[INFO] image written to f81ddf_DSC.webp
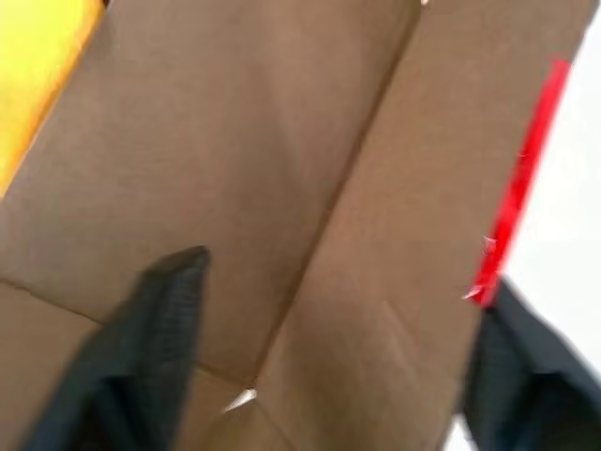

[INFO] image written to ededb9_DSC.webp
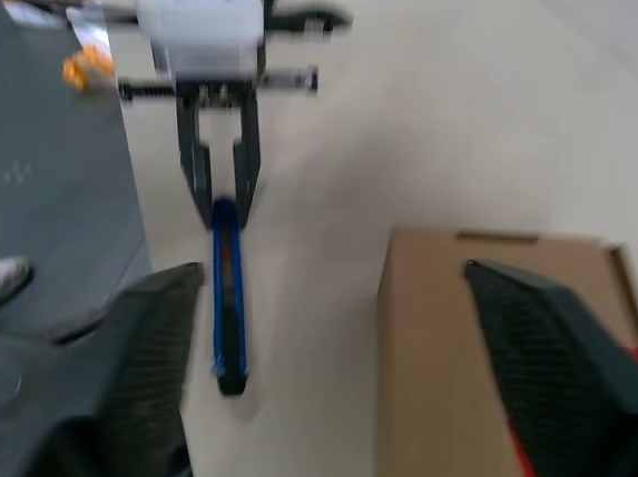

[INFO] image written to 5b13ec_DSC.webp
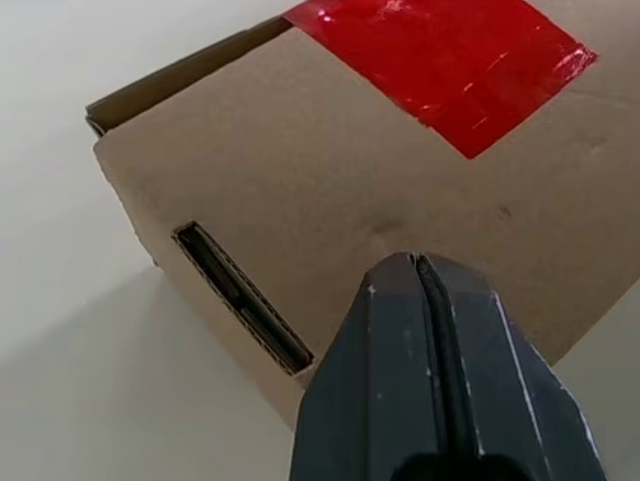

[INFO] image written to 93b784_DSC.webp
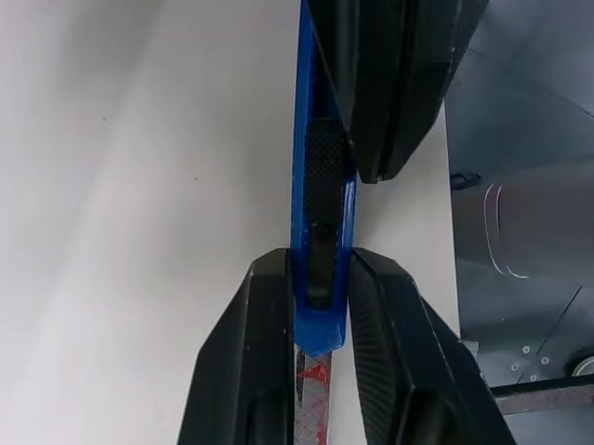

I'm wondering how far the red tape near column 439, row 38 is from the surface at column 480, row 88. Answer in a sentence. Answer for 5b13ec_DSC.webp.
I get 1.6 centimetres.
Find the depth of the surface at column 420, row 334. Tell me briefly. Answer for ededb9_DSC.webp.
Estimated at 15.7 centimetres.
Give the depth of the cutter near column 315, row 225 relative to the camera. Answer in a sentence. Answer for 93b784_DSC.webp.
That's 9.2 centimetres.
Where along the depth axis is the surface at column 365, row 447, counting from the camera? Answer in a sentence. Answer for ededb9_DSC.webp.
That's 18.8 centimetres.
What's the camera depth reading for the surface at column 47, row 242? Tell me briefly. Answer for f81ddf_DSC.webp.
Somewhere near 12.3 centimetres.
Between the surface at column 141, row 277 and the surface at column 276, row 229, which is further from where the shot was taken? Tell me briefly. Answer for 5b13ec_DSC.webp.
The surface at column 141, row 277.
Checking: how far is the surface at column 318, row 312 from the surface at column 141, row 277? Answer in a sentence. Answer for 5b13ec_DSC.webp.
That's roughly 7.9 centimetres.
